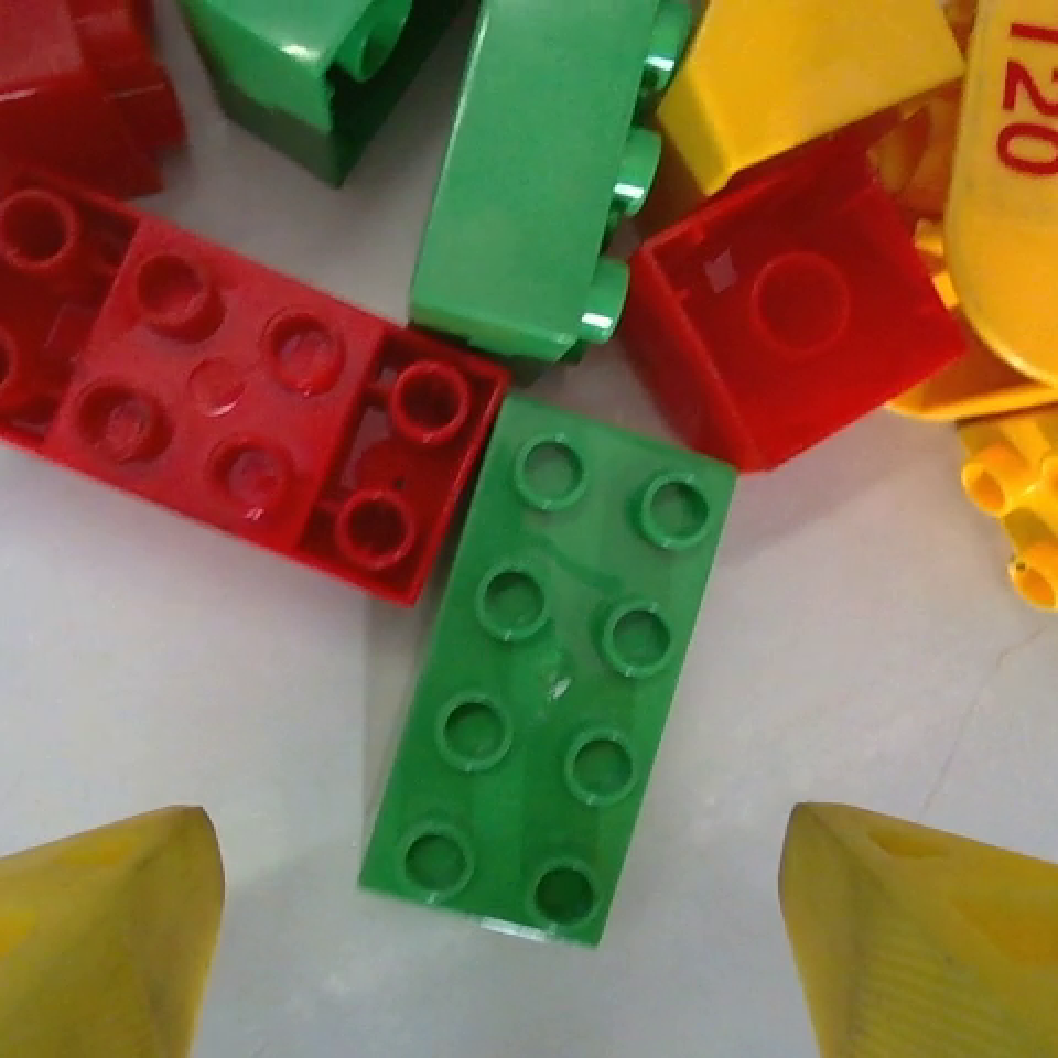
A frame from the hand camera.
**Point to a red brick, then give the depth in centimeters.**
(x=210, y=395), 10.1 cm

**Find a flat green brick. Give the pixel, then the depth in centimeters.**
(x=549, y=673), 10.5 cm

